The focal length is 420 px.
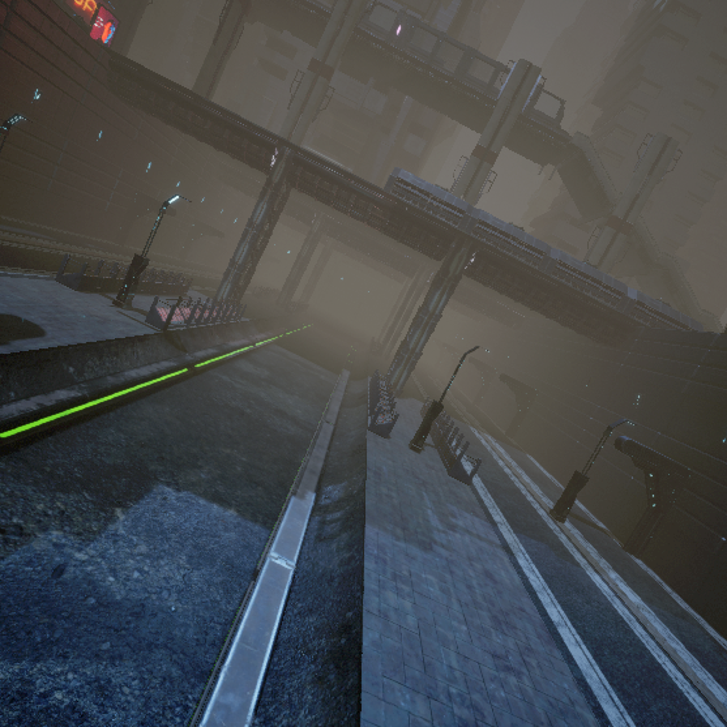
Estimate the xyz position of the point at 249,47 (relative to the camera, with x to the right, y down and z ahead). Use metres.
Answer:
(-16.74, -46.65, 60.29)

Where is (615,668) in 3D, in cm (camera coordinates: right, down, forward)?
(603, 729, 1019)

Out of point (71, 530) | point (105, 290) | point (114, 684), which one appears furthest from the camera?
point (105, 290)

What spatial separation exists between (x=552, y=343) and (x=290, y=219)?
4137 centimetres

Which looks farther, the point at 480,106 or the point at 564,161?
the point at 564,161

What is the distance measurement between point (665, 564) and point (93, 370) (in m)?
24.8

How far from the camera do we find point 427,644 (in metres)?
7.91

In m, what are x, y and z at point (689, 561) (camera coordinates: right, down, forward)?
(14.03, 8.49, 18.18)

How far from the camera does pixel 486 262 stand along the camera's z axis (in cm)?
2864

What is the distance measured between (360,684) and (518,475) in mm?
20746

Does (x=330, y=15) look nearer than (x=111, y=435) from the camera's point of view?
No

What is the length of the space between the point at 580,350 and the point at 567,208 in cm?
2511

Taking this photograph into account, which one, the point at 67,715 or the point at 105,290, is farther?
the point at 105,290

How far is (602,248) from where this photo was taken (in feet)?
125

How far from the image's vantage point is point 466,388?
58.2 m

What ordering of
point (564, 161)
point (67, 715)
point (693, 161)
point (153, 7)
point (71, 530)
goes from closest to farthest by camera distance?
point (67, 715)
point (71, 530)
point (564, 161)
point (693, 161)
point (153, 7)

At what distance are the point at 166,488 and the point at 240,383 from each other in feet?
34.1

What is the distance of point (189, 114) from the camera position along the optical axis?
88.6 ft

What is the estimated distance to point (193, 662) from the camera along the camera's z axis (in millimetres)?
6702

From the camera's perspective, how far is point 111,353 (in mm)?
14680

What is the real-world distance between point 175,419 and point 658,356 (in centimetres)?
2700

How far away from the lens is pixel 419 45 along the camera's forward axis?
48957 millimetres

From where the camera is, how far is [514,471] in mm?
25446
